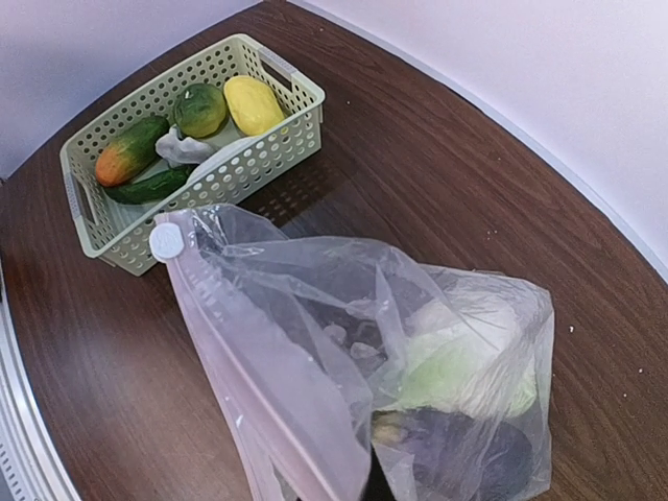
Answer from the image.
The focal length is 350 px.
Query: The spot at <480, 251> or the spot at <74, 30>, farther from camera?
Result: Between the spot at <480, 251> and the spot at <74, 30>, the greater distance from the camera belongs to the spot at <74, 30>.
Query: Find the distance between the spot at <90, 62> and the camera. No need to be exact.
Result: The spot at <90, 62> has a depth from the camera of 49 cm.
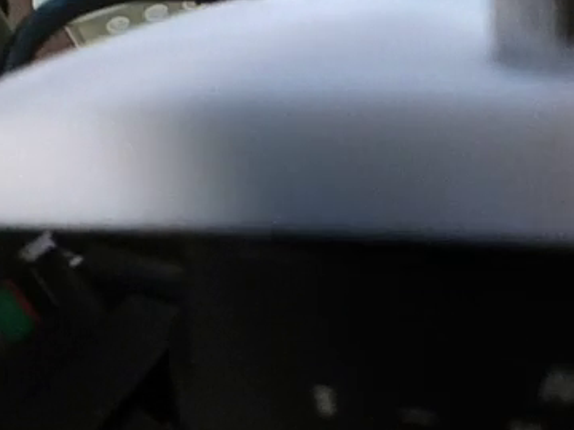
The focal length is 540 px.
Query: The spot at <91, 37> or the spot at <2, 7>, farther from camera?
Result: Between the spot at <91, 37> and the spot at <2, 7>, the greater distance from the camera belongs to the spot at <91, 37>.
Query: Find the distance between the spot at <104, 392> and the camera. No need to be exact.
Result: The spot at <104, 392> has a depth from the camera of 6 cm.
